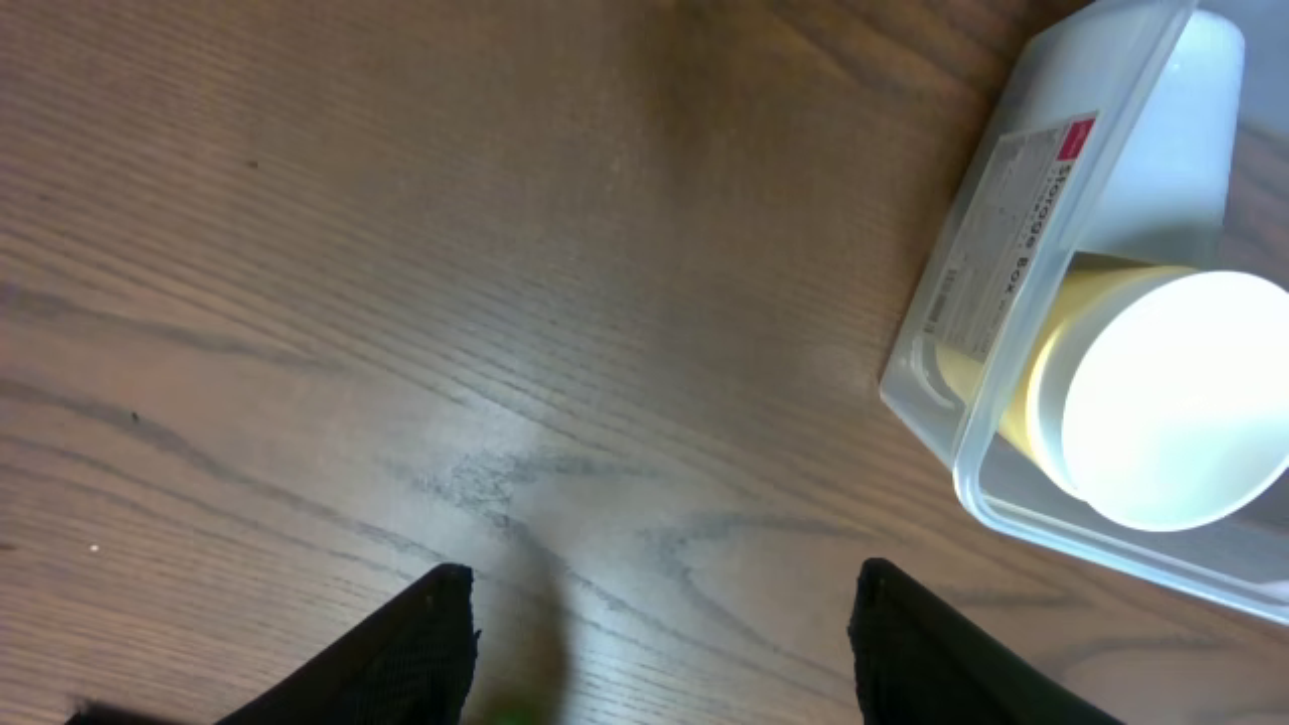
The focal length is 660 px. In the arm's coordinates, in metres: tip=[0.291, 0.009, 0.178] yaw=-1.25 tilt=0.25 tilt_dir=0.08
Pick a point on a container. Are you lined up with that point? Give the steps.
Container: at (1044, 208)
Going straight down, the gripper lands at: (619, 349)
Offset right in the image ~ 0.126 m
Offset up in the image ~ 0.059 m
Image right, in the arm's axes = (cos(yaw), sin(yaw)) = (cos(-1.25), sin(-1.25)) = (0.315, -0.949)
Image up, in the arm's axes = (-sin(yaw), cos(yaw)) = (0.949, 0.315)
Move = offset right * image right + offset up * image up = 0.126 * (0.315, -0.949) + 0.059 * (0.949, 0.315) = (0.096, -0.101) m
New position = tip + move = (0.291, 0.009) + (0.096, -0.101) = (0.387, -0.092) m
Length of the move = sqrt(0.096**2 + (-0.101)**2) = 0.139 m
Lined up (within 0.02 m)? 0.139 >= 0.02, so no
